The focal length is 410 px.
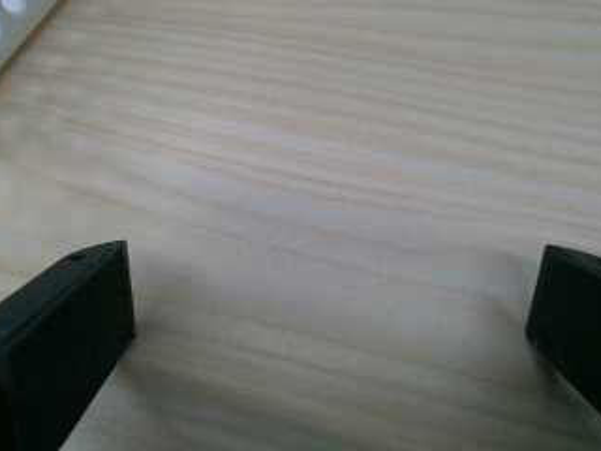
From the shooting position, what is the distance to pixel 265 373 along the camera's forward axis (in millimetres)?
91

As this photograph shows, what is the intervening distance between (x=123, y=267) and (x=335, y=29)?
0.111 metres

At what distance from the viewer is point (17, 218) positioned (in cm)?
10.7

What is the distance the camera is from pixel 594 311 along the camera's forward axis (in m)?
0.070

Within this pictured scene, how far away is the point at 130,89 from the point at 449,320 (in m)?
0.116

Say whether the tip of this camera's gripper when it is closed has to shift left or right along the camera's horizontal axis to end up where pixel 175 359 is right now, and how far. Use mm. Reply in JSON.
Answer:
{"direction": "left", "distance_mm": 34}

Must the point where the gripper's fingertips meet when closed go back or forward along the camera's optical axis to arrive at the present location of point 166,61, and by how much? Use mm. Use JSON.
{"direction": "forward", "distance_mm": 22}

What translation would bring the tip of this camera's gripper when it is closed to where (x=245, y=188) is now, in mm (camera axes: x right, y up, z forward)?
(-21, 19, 0)

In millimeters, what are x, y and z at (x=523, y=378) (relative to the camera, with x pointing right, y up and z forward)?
(50, -34, 92)

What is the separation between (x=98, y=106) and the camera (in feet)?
0.411

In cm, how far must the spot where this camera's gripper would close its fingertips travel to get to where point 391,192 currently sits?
2.6

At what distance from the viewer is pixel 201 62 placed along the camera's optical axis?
135 millimetres

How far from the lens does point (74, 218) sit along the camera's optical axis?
10.7 cm

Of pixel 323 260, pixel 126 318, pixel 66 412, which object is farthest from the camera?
pixel 323 260

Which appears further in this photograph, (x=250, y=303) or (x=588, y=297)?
(x=250, y=303)

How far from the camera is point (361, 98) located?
12.9cm

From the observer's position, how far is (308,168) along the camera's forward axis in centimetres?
11.6

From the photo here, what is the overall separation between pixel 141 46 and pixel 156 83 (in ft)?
0.063

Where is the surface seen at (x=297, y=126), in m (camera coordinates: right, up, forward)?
(-0.001, 0.030, 0.123)

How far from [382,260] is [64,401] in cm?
7.4

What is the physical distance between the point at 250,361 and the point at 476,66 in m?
0.117

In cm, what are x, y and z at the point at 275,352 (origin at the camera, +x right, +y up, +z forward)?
(-0.6, -2.9, 9.3)

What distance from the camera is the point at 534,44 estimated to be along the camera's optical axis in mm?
142

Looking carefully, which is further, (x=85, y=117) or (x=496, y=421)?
(x=85, y=117)

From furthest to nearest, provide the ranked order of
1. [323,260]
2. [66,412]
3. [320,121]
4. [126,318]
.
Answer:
[320,121], [323,260], [126,318], [66,412]

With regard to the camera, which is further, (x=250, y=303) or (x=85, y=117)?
(x=85, y=117)
